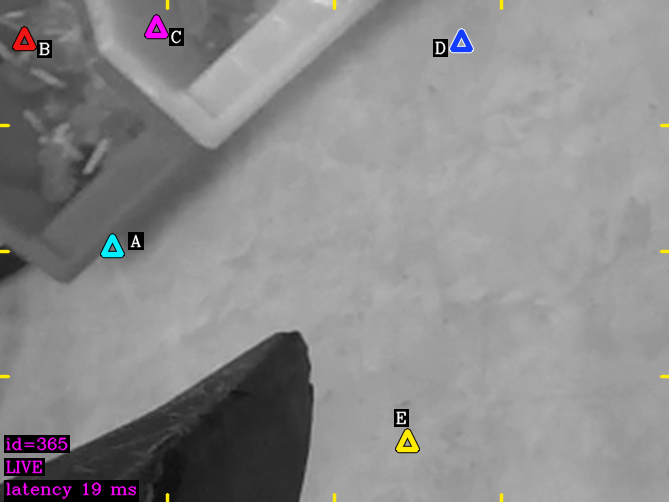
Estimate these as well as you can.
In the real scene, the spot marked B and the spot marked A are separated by 0.149 metres, point to point.
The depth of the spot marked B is 0.619 metres.
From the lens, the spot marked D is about 0.446 metres away.
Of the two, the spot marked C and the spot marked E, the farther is the spot marked C.
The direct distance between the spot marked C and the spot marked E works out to 0.238 metres.
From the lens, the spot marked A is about 0.554 metres away.
